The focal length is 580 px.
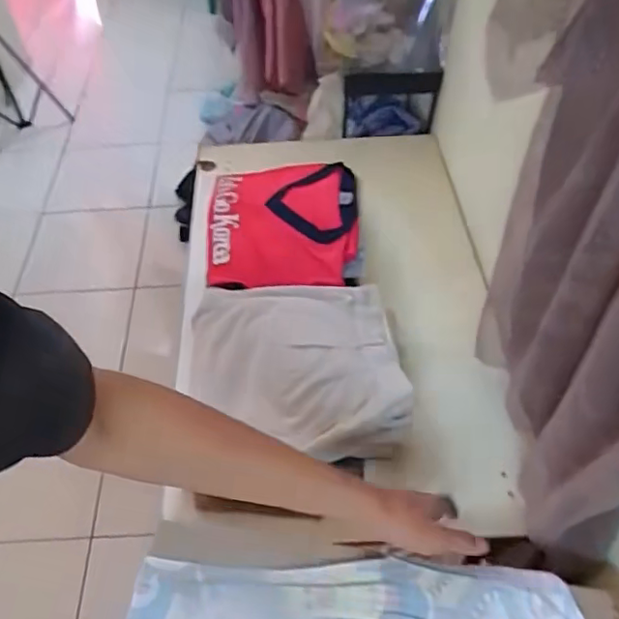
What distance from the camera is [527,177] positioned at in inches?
24.95

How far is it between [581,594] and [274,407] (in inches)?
15.23

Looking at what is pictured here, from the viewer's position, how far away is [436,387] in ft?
2.775

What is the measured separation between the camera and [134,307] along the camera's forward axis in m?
2.027

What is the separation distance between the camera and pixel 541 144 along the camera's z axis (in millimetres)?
599

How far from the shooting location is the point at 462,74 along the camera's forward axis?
1.122 m

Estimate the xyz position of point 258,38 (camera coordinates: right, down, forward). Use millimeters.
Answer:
(-211, -1124, 2394)

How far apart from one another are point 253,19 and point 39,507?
209.8 cm

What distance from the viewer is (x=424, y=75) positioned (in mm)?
1162

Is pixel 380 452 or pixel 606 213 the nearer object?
pixel 606 213

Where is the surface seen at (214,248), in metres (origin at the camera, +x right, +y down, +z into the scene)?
(-0.153, -0.098, 0.927)

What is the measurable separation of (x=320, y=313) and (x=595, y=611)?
46.2 cm

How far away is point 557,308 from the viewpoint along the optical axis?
1.952 feet

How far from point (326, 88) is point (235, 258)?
24.18 inches

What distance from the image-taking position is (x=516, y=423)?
758mm

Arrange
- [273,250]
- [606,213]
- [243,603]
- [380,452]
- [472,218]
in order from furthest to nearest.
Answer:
[472,218] → [273,250] → [380,452] → [243,603] → [606,213]

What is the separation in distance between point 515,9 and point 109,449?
0.545m

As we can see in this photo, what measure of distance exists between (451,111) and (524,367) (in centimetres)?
61.7

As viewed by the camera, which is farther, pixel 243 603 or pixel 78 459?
pixel 243 603

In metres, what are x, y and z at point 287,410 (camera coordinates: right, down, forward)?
(-0.028, 0.129, 0.752)

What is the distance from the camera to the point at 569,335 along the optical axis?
1.955ft

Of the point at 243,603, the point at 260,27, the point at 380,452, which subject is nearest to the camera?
the point at 243,603
